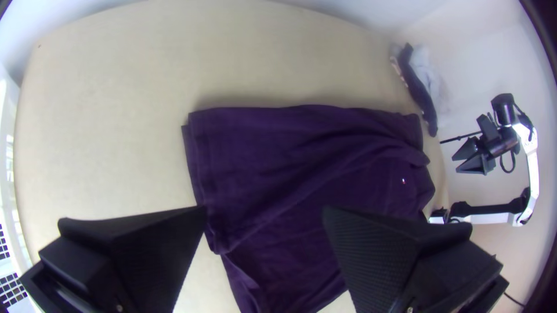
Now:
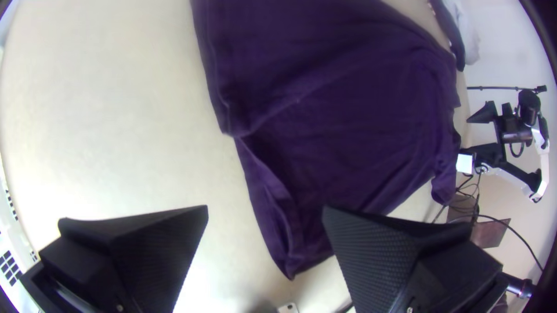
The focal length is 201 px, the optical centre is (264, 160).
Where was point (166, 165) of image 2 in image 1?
hidden
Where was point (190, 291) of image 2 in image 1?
out of view
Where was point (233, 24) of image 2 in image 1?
[217, 164]
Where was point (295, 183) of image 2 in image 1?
[264, 277]
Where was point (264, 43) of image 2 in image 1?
[241, 179]
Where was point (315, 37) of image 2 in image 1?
[282, 165]
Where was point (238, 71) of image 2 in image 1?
[221, 205]
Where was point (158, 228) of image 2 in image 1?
on the gripper
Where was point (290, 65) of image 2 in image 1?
[260, 196]
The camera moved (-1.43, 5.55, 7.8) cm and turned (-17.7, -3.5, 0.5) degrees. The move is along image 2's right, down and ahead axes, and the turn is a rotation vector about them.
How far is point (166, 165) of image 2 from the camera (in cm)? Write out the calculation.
Match in image 1: hidden, so can't triangulate
Depth ≈ 15.7 cm
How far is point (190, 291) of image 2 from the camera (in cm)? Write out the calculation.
Match in image 1: out of view, so can't triangulate
Depth ≈ 17.5 cm
